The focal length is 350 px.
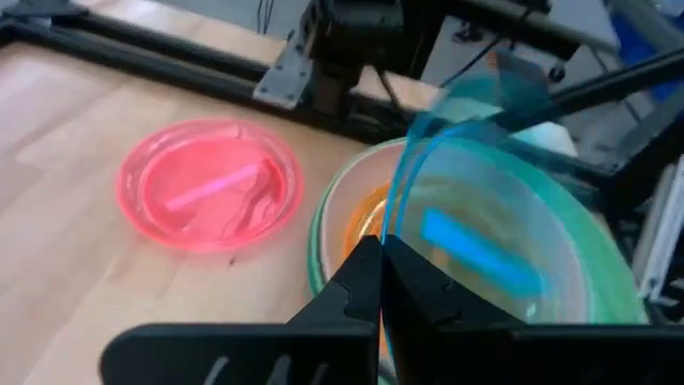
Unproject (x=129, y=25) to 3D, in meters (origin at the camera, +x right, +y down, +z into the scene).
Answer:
(-0.285, -0.227, 0.455)

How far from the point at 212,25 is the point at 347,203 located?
42.7 cm

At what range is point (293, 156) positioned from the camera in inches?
14.44

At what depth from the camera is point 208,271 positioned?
26.9 cm

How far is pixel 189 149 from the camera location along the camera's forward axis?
0.345 m

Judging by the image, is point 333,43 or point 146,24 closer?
point 333,43

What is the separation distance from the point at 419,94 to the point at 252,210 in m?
0.314

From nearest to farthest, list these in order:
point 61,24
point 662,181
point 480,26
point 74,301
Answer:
1. point 74,301
2. point 662,181
3. point 61,24
4. point 480,26

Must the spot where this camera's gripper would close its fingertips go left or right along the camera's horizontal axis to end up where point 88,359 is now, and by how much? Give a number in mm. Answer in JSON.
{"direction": "left", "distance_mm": 169}

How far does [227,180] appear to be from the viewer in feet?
1.084

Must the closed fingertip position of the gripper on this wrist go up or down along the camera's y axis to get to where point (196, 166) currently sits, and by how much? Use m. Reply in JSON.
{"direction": "up", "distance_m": 0.048}

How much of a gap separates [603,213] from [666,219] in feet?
0.260

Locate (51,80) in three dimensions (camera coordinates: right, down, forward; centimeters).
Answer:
(-31.9, -12.6, 37.3)

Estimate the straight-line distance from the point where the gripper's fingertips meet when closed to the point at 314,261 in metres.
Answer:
0.129

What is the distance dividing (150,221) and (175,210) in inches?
0.85

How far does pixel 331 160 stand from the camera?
15.12 inches

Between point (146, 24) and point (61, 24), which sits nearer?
point (61, 24)

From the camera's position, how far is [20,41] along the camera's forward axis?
40.3cm

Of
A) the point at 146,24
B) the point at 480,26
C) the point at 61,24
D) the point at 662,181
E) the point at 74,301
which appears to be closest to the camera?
the point at 74,301

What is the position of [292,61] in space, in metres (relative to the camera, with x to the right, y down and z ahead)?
(-0.067, -0.172, 0.441)

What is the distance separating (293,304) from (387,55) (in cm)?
26.0

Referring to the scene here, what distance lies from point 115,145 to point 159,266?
14.8cm

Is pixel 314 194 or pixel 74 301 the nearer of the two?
pixel 74 301

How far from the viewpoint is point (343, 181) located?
262 millimetres

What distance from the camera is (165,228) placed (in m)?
0.282

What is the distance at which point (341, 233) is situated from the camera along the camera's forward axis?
0.243 m

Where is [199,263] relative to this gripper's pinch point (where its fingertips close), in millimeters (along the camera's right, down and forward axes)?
(-124, 34, 161)
